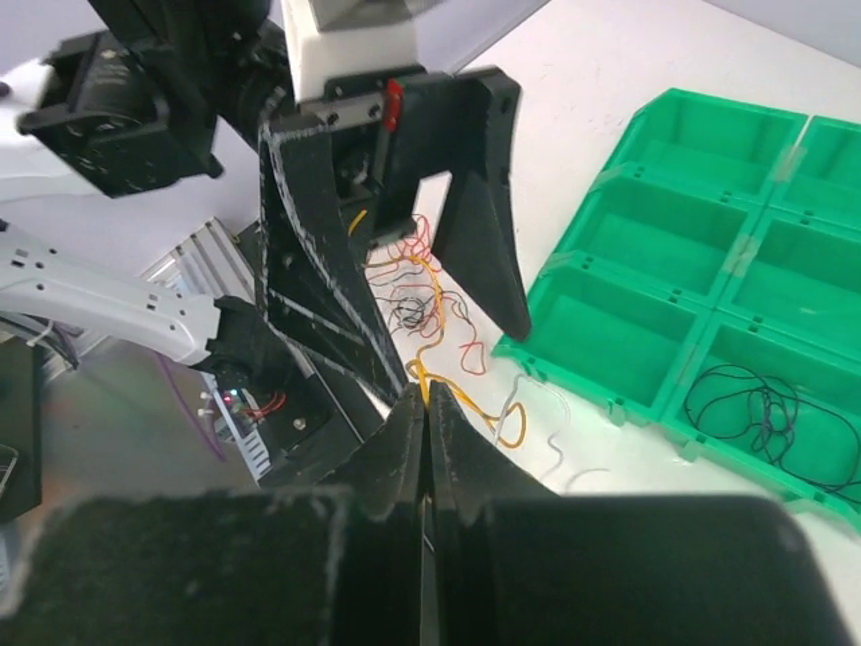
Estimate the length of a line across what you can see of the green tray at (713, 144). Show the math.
Actual span ≈ 17.9 cm
Edges: (627, 129), (785, 161)
Span in pixels = √((785 − 627)² + (161 − 129)²) = 161 px
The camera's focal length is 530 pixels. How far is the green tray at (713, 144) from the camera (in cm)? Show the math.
Distance from the camera = focal length × actual span / span in pixels = 530 × 17.9 / 161 = 58.9 cm
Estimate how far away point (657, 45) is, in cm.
72.2
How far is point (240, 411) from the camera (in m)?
0.67
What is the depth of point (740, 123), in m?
0.57
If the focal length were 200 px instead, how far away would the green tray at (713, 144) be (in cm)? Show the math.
Distance from the camera = focal length × actual span / span in pixels = 200 × 17.9 / 161 = 22.2 cm
